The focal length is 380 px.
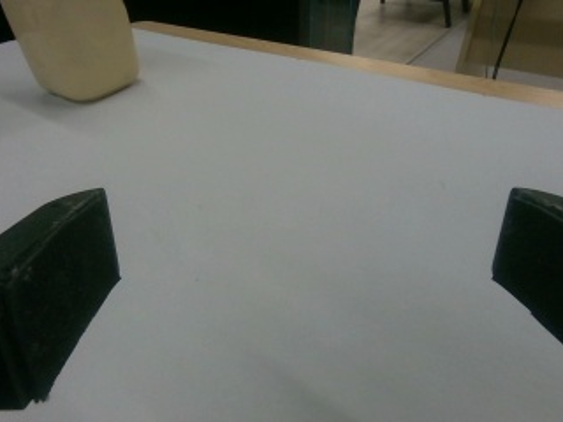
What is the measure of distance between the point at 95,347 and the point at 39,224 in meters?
0.117

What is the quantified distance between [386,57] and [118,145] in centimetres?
255.2

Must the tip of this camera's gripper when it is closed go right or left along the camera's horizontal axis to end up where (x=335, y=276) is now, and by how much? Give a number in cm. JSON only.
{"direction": "right", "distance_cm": 1.9}

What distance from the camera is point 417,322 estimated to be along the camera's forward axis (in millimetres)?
171

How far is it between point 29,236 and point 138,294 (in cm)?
13.0

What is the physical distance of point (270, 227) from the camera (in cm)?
22.3

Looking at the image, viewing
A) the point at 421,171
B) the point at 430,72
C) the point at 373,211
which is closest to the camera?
the point at 373,211

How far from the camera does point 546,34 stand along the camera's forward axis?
1.240 meters

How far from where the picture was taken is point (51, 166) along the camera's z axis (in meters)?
0.281

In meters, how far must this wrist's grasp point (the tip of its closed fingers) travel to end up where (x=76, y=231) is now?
0.061

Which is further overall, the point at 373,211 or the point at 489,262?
the point at 373,211

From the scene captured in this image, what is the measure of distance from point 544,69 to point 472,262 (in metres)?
1.449

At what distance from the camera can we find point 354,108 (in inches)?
13.48

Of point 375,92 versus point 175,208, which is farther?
point 375,92

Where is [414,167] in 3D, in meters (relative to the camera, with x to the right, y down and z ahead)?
(0.092, -0.030, 0.266)

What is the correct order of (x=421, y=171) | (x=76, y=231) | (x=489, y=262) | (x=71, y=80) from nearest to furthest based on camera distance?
(x=76, y=231)
(x=489, y=262)
(x=421, y=171)
(x=71, y=80)

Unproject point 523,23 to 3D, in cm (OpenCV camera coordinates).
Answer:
(79.7, -61.8, 125.9)

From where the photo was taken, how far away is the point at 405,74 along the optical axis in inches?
17.76

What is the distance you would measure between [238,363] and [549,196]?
0.416 feet

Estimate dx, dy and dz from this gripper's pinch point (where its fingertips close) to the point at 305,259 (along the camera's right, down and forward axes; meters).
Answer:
(0.005, 0.019, 0.090)

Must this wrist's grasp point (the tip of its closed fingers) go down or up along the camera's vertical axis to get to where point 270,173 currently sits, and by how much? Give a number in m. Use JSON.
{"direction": "up", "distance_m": 0.033}

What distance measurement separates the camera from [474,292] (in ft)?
0.599

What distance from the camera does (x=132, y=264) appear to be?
20.4 cm

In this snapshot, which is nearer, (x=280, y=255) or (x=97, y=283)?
(x=97, y=283)

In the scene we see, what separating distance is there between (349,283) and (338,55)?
1.335 ft

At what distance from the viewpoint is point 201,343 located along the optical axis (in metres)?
0.167

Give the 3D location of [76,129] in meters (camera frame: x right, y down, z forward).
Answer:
(-0.177, -0.071, 0.326)
